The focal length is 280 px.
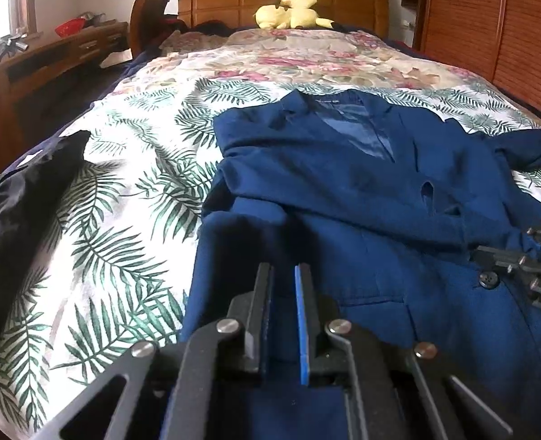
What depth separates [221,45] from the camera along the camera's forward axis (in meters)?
1.248

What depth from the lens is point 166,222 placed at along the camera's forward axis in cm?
25.3

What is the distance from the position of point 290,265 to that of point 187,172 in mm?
211

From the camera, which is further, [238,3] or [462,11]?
[238,3]

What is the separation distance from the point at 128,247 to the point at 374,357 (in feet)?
0.758

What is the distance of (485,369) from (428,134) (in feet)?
1.324

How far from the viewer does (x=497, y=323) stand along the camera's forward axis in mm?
149

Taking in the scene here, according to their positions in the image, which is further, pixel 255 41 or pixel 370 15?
pixel 370 15

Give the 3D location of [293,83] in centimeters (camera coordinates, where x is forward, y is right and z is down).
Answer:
(65.6, 5.8, -35.4)

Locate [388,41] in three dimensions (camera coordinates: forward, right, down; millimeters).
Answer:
(1467, 792, -1208)

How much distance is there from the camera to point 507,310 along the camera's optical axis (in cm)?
15.2

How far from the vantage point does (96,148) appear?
39.2 cm

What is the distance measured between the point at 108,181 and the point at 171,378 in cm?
30.9

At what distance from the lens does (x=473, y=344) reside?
0.146 meters

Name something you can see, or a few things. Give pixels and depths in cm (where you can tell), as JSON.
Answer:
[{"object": "yellow plush toy", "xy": [290, 16], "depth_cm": 135.0}, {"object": "navy blue jacket", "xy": [357, 190], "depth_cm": 27.6}, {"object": "wooden desk", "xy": [20, 73]}]

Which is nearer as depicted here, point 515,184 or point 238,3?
point 515,184

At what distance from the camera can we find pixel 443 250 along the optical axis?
0.693ft

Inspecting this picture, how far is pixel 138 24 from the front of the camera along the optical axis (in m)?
0.914
